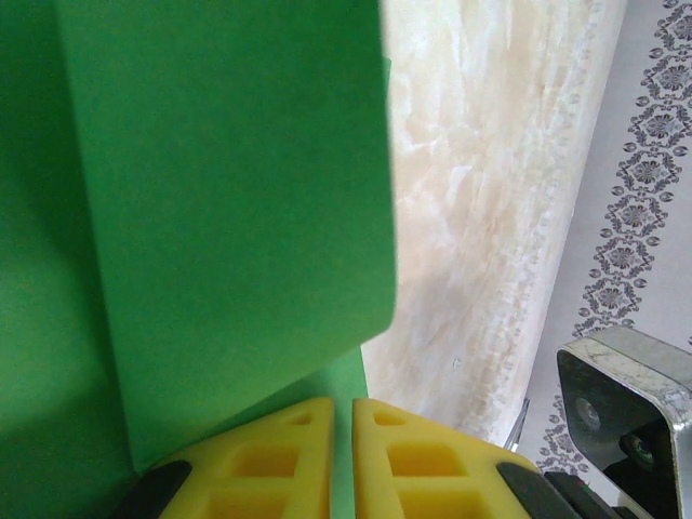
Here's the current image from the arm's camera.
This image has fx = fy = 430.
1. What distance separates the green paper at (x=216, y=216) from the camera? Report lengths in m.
0.06
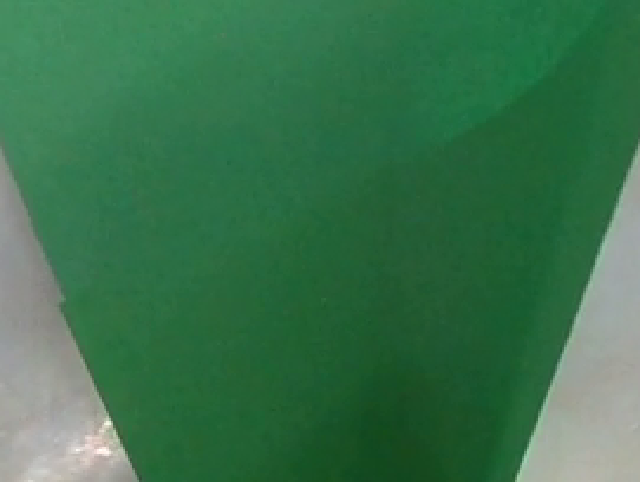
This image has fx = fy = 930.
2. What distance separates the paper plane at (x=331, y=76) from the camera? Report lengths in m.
0.10
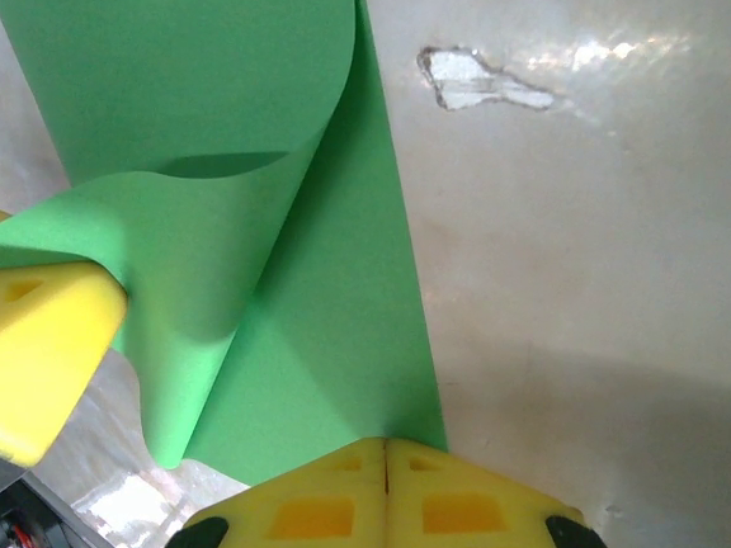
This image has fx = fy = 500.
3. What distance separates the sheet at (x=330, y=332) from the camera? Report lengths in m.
0.09
